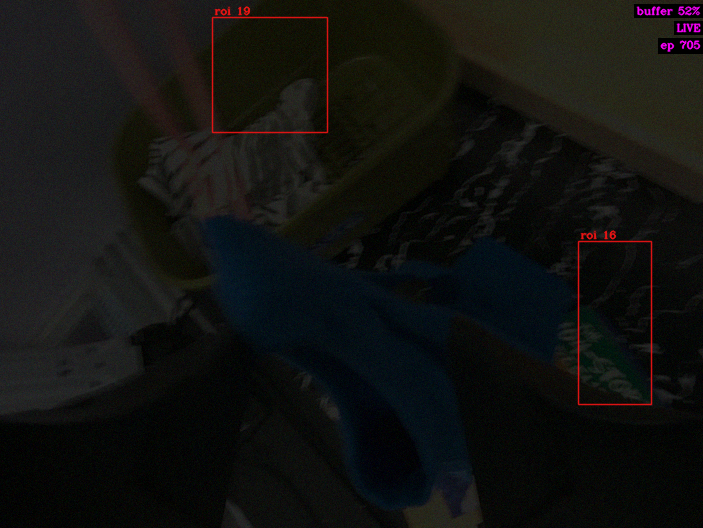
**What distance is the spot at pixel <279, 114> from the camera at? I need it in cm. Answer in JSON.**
{"answer_cm": 58.3}

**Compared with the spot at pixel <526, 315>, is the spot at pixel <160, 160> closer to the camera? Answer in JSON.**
{"answer": false}

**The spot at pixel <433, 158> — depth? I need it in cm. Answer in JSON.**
{"answer_cm": 47.6}

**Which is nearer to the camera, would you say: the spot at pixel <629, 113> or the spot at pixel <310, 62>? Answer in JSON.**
{"answer": "spot at pixel <629, 113>"}

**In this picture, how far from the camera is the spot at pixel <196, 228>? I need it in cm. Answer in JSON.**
{"answer_cm": 52.0}

